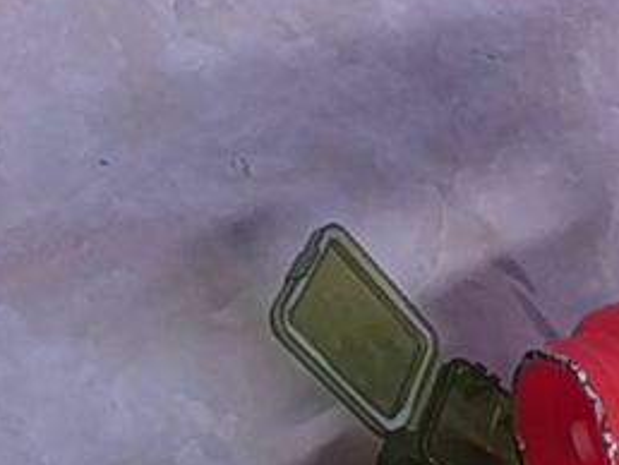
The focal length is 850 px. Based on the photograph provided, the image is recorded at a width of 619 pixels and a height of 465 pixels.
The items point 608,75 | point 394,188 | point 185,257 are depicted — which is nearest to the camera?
point 185,257

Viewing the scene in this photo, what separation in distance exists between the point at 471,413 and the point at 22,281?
10.3 centimetres

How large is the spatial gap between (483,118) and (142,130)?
111 millimetres

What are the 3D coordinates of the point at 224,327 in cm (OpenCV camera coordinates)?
(-2.0, 2.2, 19.4)

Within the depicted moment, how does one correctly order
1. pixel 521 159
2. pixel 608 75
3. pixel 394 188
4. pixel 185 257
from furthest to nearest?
pixel 608 75, pixel 521 159, pixel 394 188, pixel 185 257

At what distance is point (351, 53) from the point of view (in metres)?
0.255

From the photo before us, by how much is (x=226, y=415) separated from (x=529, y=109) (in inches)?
6.09

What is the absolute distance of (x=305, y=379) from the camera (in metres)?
0.195

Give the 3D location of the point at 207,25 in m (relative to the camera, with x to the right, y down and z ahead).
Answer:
(-0.029, -0.060, 0.238)

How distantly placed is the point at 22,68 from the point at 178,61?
43 mm

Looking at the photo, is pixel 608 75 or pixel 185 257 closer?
pixel 185 257

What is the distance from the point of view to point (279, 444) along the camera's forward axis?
18.5 centimetres

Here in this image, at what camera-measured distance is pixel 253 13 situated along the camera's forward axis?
9.77 inches

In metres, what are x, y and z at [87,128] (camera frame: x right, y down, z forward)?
(-0.055, -0.026, 0.206)

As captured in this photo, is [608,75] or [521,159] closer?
[521,159]

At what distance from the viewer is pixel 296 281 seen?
17.6 centimetres

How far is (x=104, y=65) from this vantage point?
0.712ft

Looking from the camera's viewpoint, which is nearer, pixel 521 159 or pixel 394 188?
pixel 394 188

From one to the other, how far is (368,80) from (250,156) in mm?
52

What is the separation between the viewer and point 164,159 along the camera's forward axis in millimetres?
210

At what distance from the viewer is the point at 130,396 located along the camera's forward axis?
17.7 centimetres

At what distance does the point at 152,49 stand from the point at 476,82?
10.7 centimetres

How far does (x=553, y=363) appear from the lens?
0.162 metres
